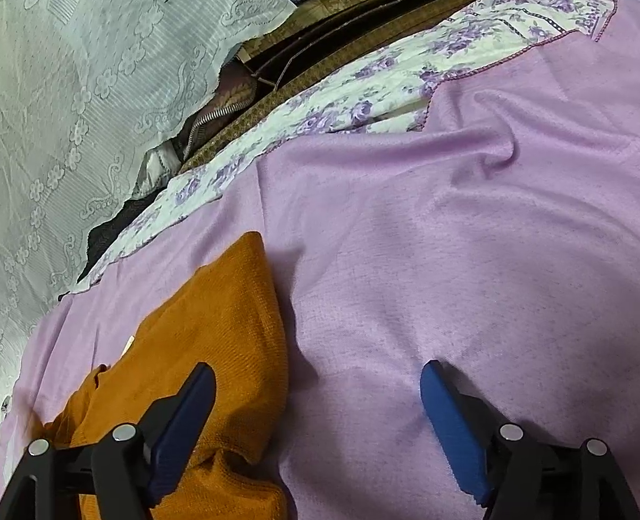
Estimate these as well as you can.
Distance of the spot at pixel 566,416 from the lens?
(A) 31 millimeters (B) 100 millimeters (C) 68 millimeters (D) 46 millimeters
=> C
Guess how far the spot at pixel 563,427 is from the lens.
(A) 66 millimeters (B) 31 millimeters
=> A
The spot at pixel 277,96: more than 200 millimeters from the lens or not?
(A) Yes (B) No
=> A
Looking at this photo, what's the depth of the spot at pixel 42,273?
(A) 196 millimeters (B) 547 millimeters (C) 327 millimeters
=> B
For my depth test, please say which of the spot at pixel 339,240 and the spot at pixel 115,179 is the farther object.
(A) the spot at pixel 339,240 (B) the spot at pixel 115,179
=> B
I'd like the distance from the camera to the spot at pixel 377,396.
(A) 163 millimeters (B) 110 millimeters (C) 74 millimeters (D) 241 millimeters
=> B
